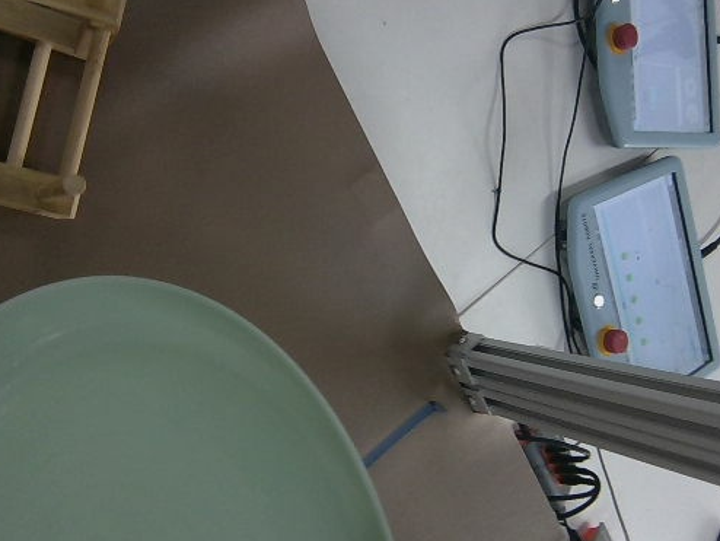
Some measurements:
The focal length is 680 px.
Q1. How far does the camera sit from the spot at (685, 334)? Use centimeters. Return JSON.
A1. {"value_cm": 87.7}

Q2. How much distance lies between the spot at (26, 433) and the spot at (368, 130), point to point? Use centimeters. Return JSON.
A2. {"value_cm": 48.9}

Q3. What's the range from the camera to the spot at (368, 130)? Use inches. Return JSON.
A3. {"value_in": 25.7}

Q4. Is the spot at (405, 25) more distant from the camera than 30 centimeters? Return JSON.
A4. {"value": true}

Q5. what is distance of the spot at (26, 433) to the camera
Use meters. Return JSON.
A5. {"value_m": 0.215}

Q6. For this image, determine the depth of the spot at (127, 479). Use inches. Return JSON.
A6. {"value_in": 8.1}

